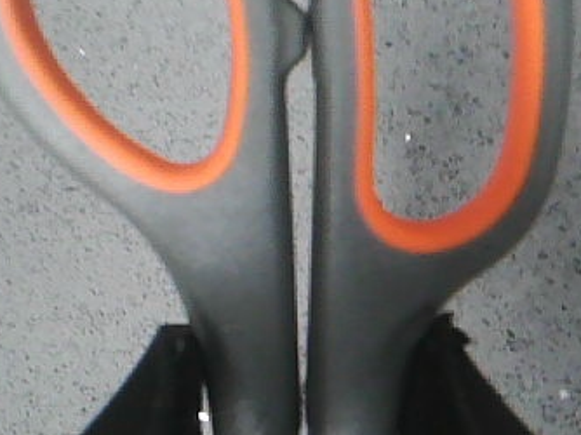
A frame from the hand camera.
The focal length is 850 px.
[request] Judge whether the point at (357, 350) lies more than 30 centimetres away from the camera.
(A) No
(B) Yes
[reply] A
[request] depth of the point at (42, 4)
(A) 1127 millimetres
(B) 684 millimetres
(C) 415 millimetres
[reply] C
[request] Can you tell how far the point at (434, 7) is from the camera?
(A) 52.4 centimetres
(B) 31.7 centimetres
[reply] B
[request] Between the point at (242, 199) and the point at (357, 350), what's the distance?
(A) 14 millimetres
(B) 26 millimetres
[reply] B
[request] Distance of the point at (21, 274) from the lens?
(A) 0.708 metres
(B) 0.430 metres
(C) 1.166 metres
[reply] B
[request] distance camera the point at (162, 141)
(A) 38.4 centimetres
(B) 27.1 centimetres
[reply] A
